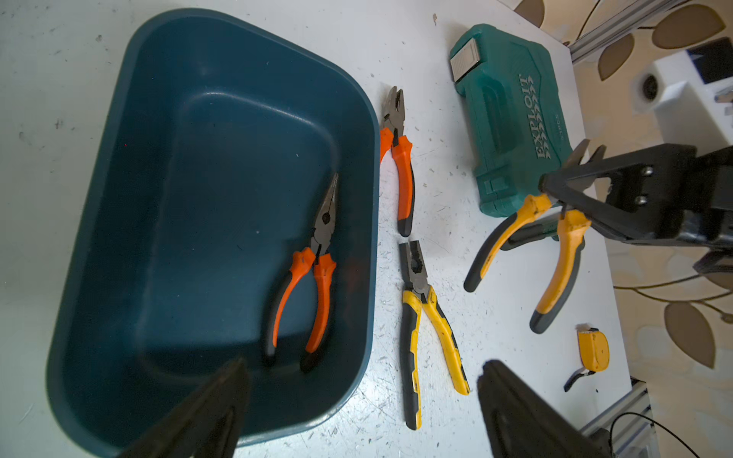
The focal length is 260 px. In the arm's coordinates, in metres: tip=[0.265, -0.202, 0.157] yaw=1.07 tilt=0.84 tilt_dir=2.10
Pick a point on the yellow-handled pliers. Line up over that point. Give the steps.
Yellow-handled pliers: pixel (418, 294)
Where the gripper would land: (281, 325)
Error right in the picture ≈ 0.136 m
Error up in the picture ≈ 0.022 m
Picture right, in the arm's axes = (cos(yaw), sin(yaw)) = (cos(1.07), sin(1.07)) = (0.480, 0.877)
Picture up, in the arm's axes = (-sin(yaw), cos(yaw)) = (-0.877, 0.480)
Move = error right · picture right + error up · picture up = 0.136 · (0.480, 0.877) + 0.022 · (-0.877, 0.480) = (0.046, 0.130) m
Goal = tip + move = (0.265, -0.202) + (0.046, 0.130) = (0.311, -0.072) m
Distance to move = √(0.046² + 0.130²) = 0.138 m
Lined up to begin with (within 0.02 m)? 0.138 ≥ 0.02, so no
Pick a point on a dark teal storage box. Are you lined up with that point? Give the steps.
Dark teal storage box: pixel (507, 88)
Where the gripper would land: (281, 325)
Error right in the picture ≈ 0.266 m
Error up in the picture ≈ 0.276 m
Picture right, in the arm's axes = (cos(yaw), sin(yaw)) = (cos(1.07), sin(1.07)) = (0.480, 0.877)
Picture up, in the arm's axes = (-sin(yaw), cos(yaw)) = (-0.877, 0.480)
Move = error right · picture right + error up · picture up = 0.266 · (0.480, 0.877) + 0.276 · (-0.877, 0.480) = (-0.114, 0.366) m
Goal = tip + move = (0.265, -0.202) + (-0.114, 0.366) = (0.151, 0.164) m
Distance to move = √((-0.114)² + 0.366²) = 0.383 m
Lined up (within 0.02 m)? 0.383 ≥ 0.02, so no
